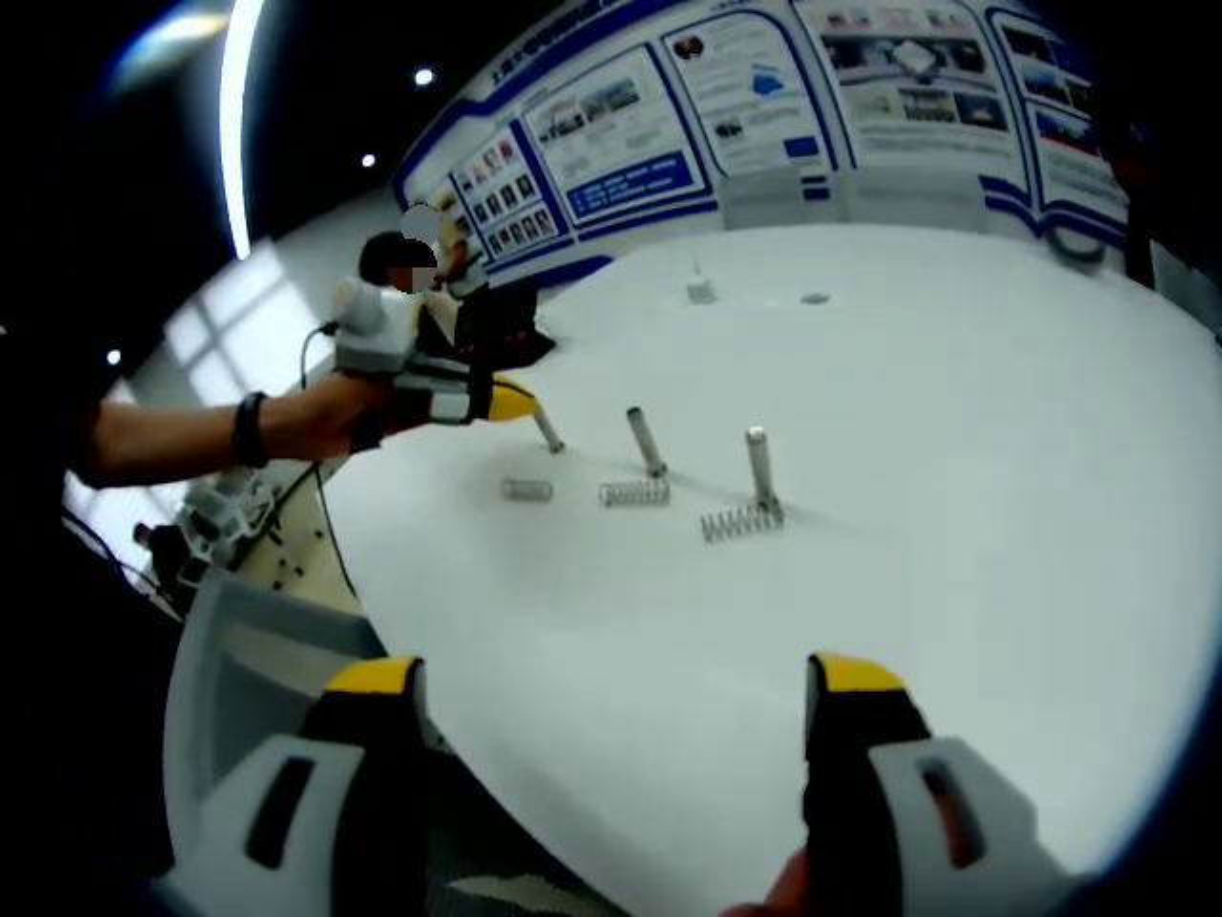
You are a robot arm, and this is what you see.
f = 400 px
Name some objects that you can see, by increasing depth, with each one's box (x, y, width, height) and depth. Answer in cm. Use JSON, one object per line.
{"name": "metal rod", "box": [745, 426, 34, 84], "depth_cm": 21.1}
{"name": "metal spring", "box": [701, 506, 84, 37], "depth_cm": 23.7}
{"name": "metal spring", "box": [600, 478, 70, 28], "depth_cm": 28.9}
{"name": "metal rod", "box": [626, 407, 40, 71], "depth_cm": 30.0}
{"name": "metal spring", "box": [500, 478, 54, 24], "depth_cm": 34.9}
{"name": "small white device", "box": [685, 256, 31, 48], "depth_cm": 52.2}

